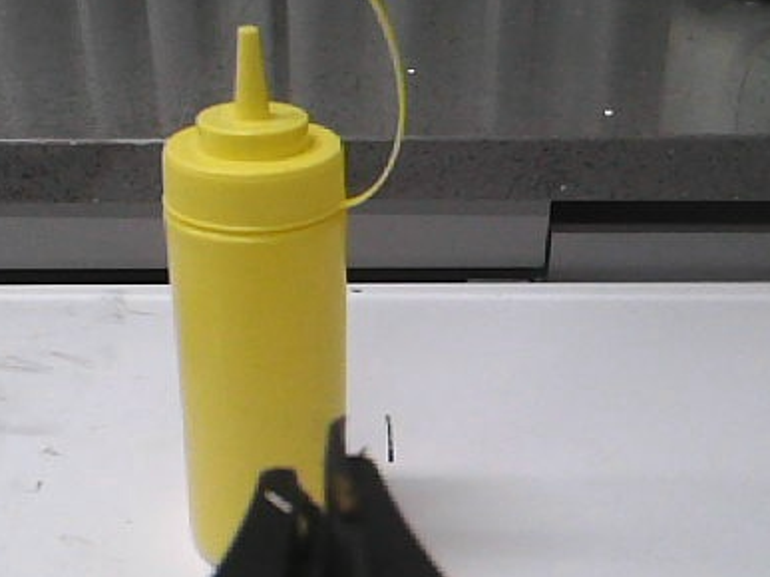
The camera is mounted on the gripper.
Input: right of the claw: the bottle at (253, 343)? True or false?
Output: False.
